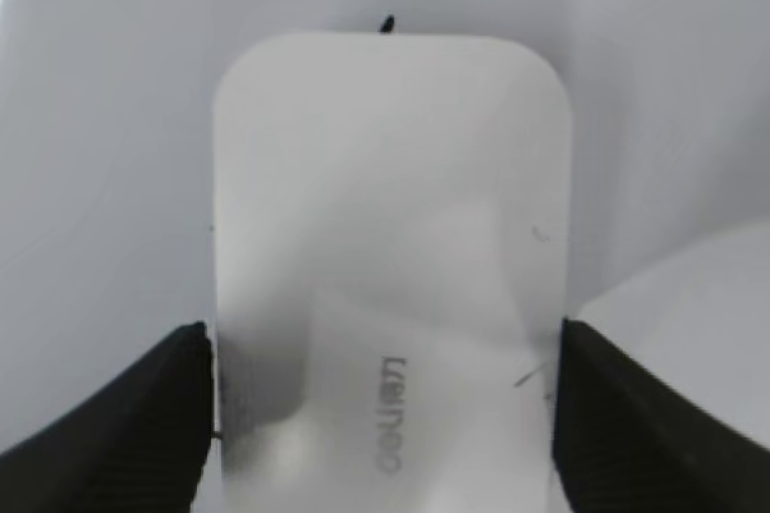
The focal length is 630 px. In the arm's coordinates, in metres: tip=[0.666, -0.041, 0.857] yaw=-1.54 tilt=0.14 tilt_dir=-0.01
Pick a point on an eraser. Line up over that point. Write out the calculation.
Eraser: at (388, 282)
Going straight down, the gripper lands at: (378, 364)
Offset right in the image: about 0.001 m
Offset up in the image: about 0.020 m
Image right, in the arm's axes = (cos(yaw), sin(yaw)) = (cos(-1.54), sin(-1.54)) = (0.031, -1.000)
Image up, in the arm's axes = (-sin(yaw), cos(yaw)) = (1.000, 0.031)
Move = offset right * image right + offset up * image up = 0.001 * (0.031, -1.000) + 0.020 * (1.000, 0.031) = (0.020, 0.000) m
Goal = tip + move = (0.666, -0.041) + (0.020, 0.000) = (0.686, -0.041) m
Distance to move = sqrt(0.020^2 + 0.000^2) = 0.02000 m
Already lined up (within 0.02 m)? 0.02000 >= 0.02, so no
